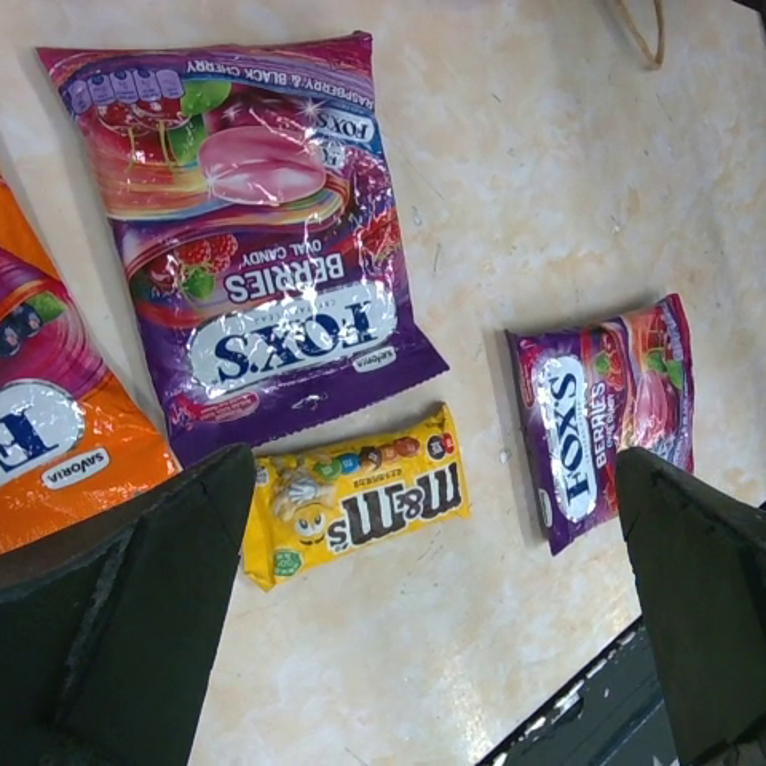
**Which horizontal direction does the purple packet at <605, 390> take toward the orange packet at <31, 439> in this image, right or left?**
left

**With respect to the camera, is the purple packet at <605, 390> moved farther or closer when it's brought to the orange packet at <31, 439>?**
closer

